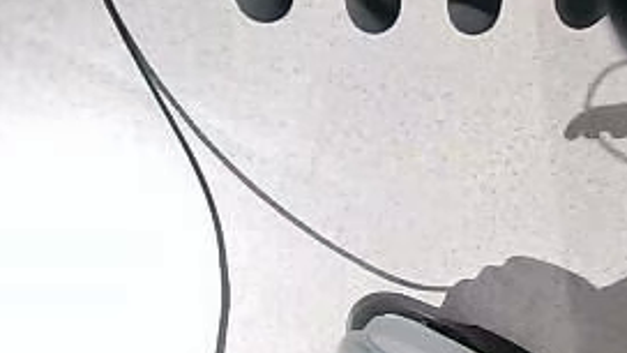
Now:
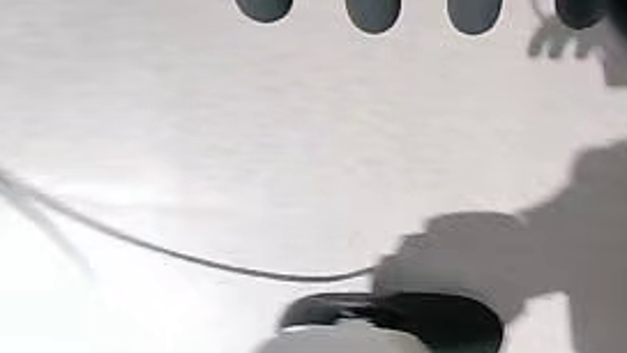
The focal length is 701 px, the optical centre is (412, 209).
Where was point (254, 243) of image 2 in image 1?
[358, 227]
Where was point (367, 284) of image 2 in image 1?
[442, 303]
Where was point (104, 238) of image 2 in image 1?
[229, 177]
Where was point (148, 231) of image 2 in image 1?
[269, 184]
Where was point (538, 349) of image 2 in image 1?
out of view
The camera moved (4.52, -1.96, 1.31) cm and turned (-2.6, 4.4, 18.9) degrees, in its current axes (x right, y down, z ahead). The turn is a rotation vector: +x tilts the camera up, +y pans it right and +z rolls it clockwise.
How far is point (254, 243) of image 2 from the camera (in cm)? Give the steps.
In image 1: (358, 227)
Lens distortion: small
With the camera's turn undone = (358, 227) rotated by (2.6, -4.4, -18.9) degrees = (308, 221)
Shift in x = 308 − 254 = 54 px
Pixels from centre = 308 − 412 = -104 px
Depth = (focal length × move right − pixels from centre × move ahead) ÷ shift = (701 × 4.52 − (-104) × 1.31) ÷ 54 = (3168.52 − (-136.24)) ÷ 54 = 3304.76 ÷ 54 = 61.2 cm
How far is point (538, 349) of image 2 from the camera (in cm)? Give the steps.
In image 1: out of view, so can't triangulate
Estimated depth ≈ 65.6 cm
